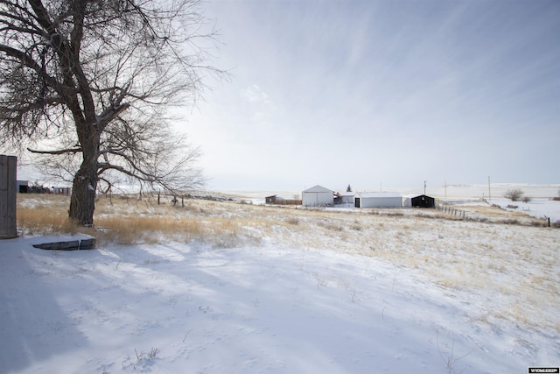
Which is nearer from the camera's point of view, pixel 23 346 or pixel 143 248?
pixel 23 346

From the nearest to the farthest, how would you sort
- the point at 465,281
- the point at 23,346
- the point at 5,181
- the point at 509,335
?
the point at 23,346, the point at 509,335, the point at 5,181, the point at 465,281

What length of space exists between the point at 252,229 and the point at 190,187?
475cm

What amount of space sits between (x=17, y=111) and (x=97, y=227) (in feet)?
18.0

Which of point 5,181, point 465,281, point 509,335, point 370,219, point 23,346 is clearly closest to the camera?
point 23,346

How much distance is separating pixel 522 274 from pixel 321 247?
26.6 feet

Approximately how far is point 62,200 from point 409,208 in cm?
5461

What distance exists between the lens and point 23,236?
556 cm

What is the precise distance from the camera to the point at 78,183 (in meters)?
7.82

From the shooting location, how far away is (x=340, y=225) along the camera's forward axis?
62.2ft

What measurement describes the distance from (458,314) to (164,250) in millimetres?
6757

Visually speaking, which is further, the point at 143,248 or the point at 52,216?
the point at 52,216

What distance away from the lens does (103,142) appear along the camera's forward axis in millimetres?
8102

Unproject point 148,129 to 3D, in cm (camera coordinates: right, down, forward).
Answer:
(-473, -207, 865)

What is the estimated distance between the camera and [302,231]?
14367 millimetres

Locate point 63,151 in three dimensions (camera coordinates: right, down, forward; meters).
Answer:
(-7.25, -1.20, 8.06)

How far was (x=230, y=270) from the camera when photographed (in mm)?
5059

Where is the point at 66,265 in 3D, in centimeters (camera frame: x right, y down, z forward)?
(-393, 145, 443)

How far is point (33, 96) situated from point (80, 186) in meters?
5.32

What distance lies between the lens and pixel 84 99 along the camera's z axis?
6.99 m

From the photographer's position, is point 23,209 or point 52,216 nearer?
point 52,216

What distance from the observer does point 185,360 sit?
2264 mm

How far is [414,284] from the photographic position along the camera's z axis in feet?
19.3
